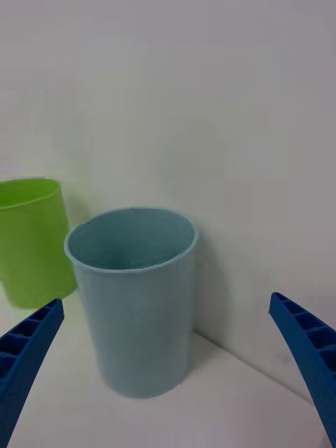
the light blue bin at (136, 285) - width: 14.1 cm
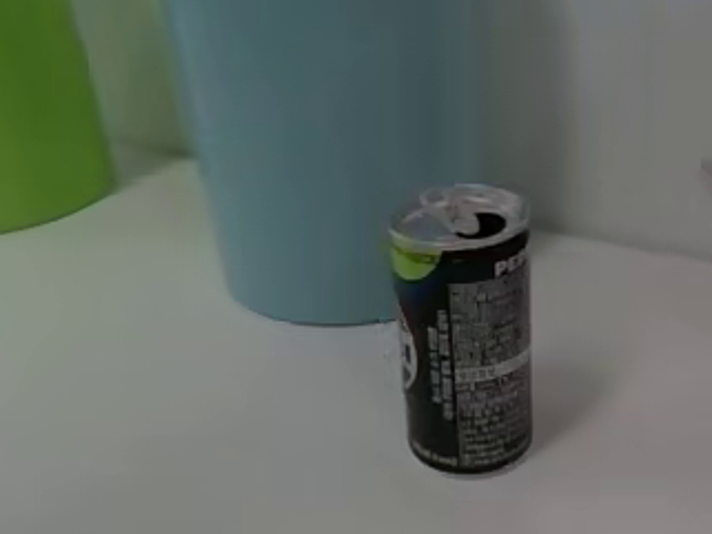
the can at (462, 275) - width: 4.7 cm
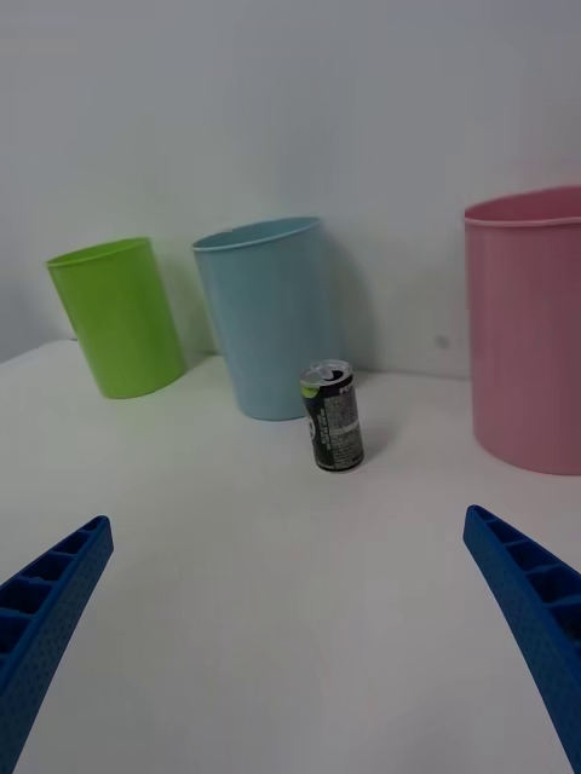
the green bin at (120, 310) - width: 14.3 cm
